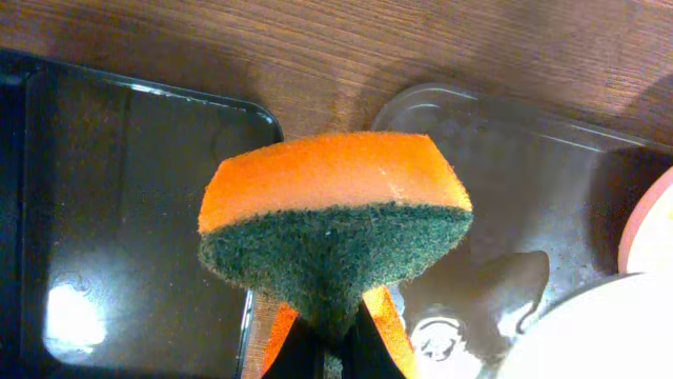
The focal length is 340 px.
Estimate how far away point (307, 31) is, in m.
0.241
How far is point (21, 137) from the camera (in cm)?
23.5
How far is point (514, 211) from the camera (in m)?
0.282
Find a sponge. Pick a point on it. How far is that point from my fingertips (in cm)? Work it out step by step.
Where the fingertips would meet: pixel (333, 311), depth ~ 9.5 cm
Sponge: pixel (338, 210), depth ~ 6.2 cm
Forward = object depth - fingertip depth = 6.2 - 9.5 = -3.3 cm
Right of the fingertips ~ 0.1 cm
Down from the fingertips ~ -3.0 cm
Straight-line distance = sqrt(forward**2 + right**2 + down**2) = sqrt((-3.3)**2 + 0.1**2 + (-3.0)**2) = 4.5 cm
